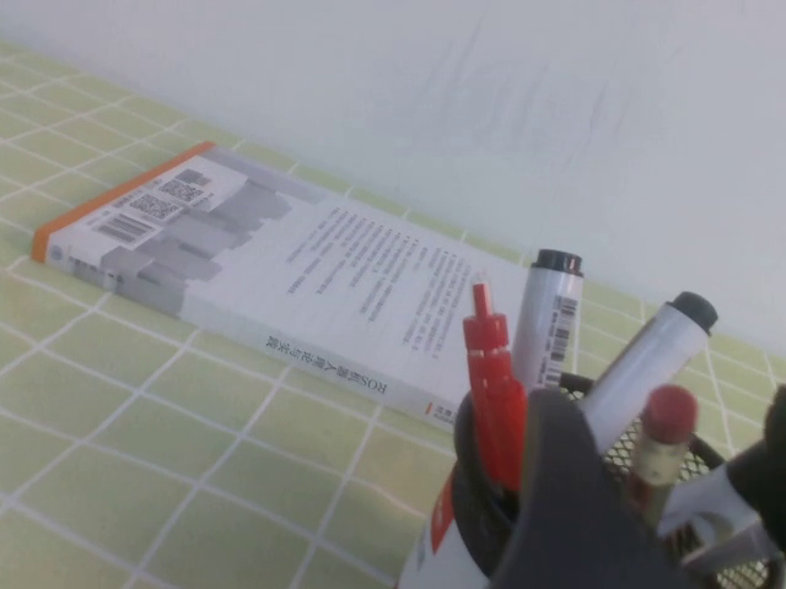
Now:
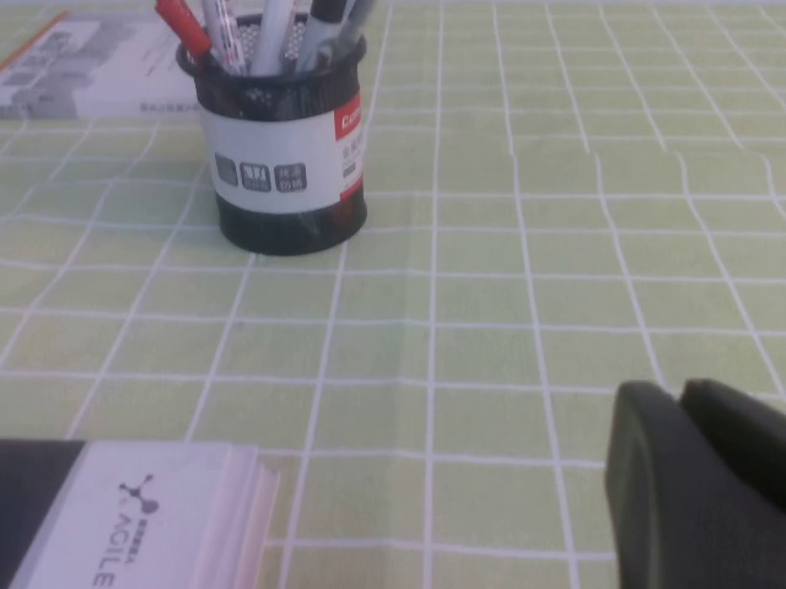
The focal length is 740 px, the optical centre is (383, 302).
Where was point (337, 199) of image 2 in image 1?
out of view
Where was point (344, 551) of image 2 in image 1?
out of view
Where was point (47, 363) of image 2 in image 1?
out of view
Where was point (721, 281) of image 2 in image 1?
out of view
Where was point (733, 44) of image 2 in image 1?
out of view
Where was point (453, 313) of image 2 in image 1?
out of view
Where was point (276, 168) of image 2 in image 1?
out of view
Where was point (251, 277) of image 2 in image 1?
out of view
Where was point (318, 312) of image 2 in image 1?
out of view
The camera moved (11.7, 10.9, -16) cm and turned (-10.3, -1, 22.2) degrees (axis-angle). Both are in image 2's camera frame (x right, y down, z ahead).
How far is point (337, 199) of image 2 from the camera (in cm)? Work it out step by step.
In image 1: out of view, so can't triangulate
Estimated depth ≈ 37.5 cm
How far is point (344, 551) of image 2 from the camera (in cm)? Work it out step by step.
In image 1: out of view, so can't triangulate
Estimated depth ≈ 25.1 cm
